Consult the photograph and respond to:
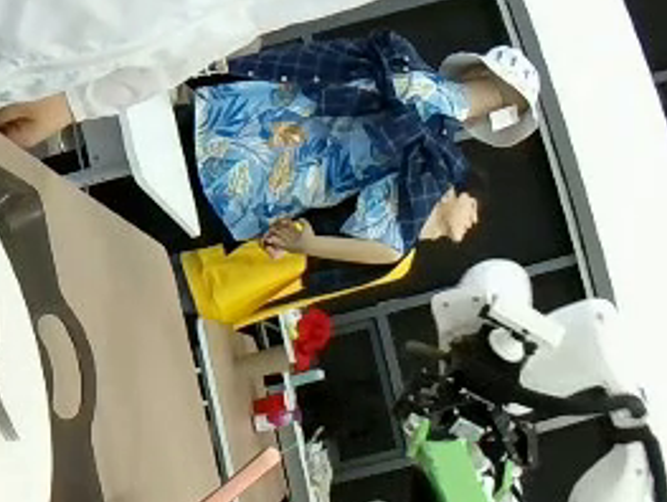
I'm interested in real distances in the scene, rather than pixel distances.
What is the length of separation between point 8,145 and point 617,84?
4288 millimetres

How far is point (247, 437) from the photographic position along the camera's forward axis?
2529 mm

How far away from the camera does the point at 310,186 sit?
2.183 m

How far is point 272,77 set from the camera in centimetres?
225.3

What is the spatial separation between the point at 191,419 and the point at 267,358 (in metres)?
1.623

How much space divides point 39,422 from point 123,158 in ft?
3.167

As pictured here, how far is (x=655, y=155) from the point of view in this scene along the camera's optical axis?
453.6 centimetres

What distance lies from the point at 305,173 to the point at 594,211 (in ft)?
9.022

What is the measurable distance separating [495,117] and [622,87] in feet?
8.726

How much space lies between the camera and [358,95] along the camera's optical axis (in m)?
2.173

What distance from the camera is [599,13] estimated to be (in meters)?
4.618

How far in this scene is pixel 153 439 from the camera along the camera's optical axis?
1014 millimetres

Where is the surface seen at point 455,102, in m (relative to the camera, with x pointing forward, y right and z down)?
(2.186, 0.298, -0.349)

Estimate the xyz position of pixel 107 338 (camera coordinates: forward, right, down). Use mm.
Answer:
(920, -228, 91)

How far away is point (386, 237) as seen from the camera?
2073 millimetres

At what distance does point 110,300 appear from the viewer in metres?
0.975

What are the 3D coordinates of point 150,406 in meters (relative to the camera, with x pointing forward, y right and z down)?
(1.037, -0.206, 0.181)

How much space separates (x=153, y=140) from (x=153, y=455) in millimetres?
776
